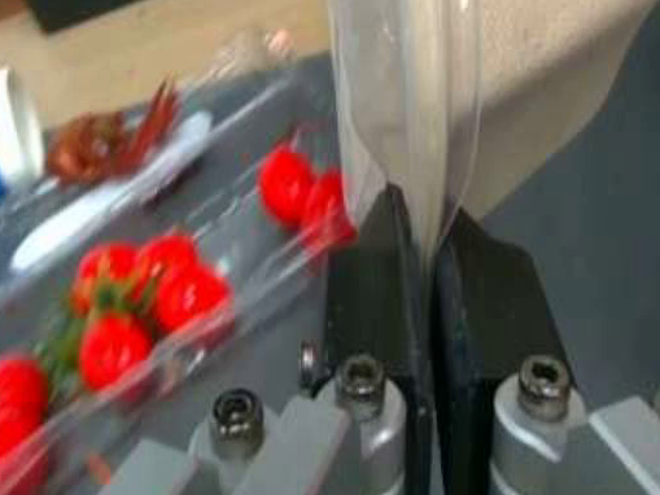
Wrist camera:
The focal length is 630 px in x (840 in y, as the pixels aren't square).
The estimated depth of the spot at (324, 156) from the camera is 30.7cm.
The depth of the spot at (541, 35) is 12.3cm.
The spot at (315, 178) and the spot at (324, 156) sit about 2.1cm from each other.
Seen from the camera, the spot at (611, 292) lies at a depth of 22.6cm.
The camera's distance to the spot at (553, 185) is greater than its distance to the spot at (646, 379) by 6.1cm.
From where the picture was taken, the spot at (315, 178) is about 29.0cm away.
